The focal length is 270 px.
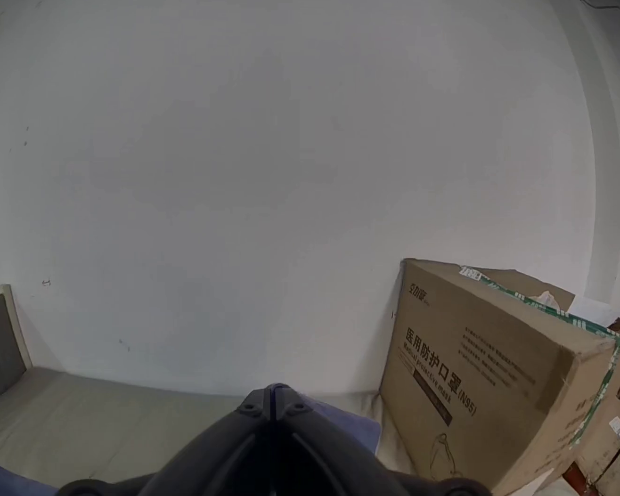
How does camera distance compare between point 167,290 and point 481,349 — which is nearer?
point 481,349

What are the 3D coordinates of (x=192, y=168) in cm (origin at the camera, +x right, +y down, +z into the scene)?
(-31.7, -22.8, 67.6)

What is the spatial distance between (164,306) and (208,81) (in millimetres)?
686

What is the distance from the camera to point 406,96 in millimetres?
717

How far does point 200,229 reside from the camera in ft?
2.315

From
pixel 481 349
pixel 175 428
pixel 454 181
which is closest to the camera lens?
pixel 481 349

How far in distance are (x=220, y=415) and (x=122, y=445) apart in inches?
12.31

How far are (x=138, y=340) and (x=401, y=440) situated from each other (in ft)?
2.937

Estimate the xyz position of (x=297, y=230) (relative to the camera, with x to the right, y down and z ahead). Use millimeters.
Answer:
(-35, -50, 744)

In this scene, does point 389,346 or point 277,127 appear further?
point 389,346

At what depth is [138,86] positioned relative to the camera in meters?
0.606

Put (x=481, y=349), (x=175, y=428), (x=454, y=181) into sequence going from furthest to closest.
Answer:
(x=454, y=181), (x=175, y=428), (x=481, y=349)

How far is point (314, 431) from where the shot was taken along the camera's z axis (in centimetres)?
7.1

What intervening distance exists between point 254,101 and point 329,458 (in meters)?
0.782

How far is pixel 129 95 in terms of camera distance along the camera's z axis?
606 mm

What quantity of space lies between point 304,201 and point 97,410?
3.018 ft

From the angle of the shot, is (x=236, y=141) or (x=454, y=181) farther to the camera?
(x=454, y=181)

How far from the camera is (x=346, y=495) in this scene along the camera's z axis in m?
0.045

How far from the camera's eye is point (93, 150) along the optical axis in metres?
0.613

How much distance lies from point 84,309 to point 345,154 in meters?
0.981

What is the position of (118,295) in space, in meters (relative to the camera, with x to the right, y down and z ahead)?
(-0.602, 0.136, 0.690)

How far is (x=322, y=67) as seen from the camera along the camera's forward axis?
675mm

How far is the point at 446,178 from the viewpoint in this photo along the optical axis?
77.7 centimetres
